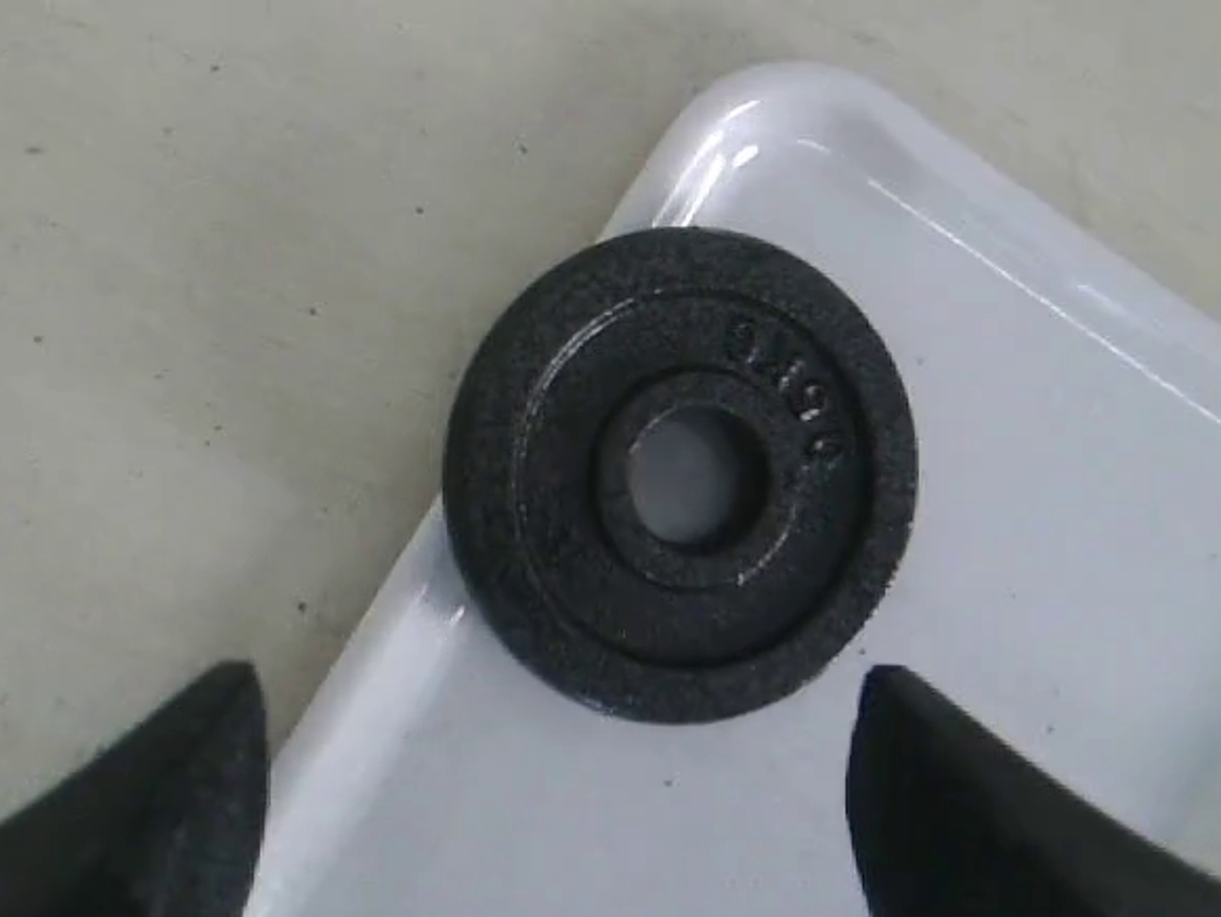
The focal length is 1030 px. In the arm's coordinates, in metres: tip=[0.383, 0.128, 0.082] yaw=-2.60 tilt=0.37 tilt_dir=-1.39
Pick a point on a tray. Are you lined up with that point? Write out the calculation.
Tray: at (1083, 735)
Spot straight below the gripper: (520, 637)
Offset right in the image: about 0.122 m
Offset up in the image: about -0.027 m
Image right, in the arm's axes = (cos(yaw), sin(yaw)) = (cos(-2.60), sin(-2.60)) = (-0.857, -0.516)
Image up, in the arm's axes = (-sin(yaw), cos(yaw)) = (0.516, -0.857)
Move = offset right * image right + offset up * image up = 0.122 * (-0.857, -0.516) + (-0.027) * (0.516, -0.857) = (-0.118, -0.040) m
Target = tip + move = (0.383, 0.128) + (-0.118, -0.040) = (0.265, 0.088) m
Length of the move = sqrt((-0.118)^2 + (-0.040)^2) = 0.125 m
Lined up (within 0.02 m)? 0.125 >= 0.02, so no
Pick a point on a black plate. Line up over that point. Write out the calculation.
Black plate: at (682, 475)
Spot straight below the gripper: (520, 637)
Offset right in the image: about 0.030 m
Offset up in the image: about 0.029 m
Image right, in the arm's axes = (cos(yaw), sin(yaw)) = (cos(-2.60), sin(-2.60)) = (-0.857, -0.516)
Image up, in the arm's axes = (-sin(yaw), cos(yaw)) = (0.516, -0.857)
Move = offset right * image right + offset up * image up = 0.030 * (-0.857, -0.516) + 0.029 * (0.516, -0.857) = (-0.011, -0.040) m
Target = tip + move = (0.383, 0.128) + (-0.011, -0.040) = (0.372, 0.088) m
Length of the move = sqrt((-0.011)^2 + (-0.040)^2) = 0.041 m
Already lined up (within 0.02 m)? 0.041 >= 0.02, so no
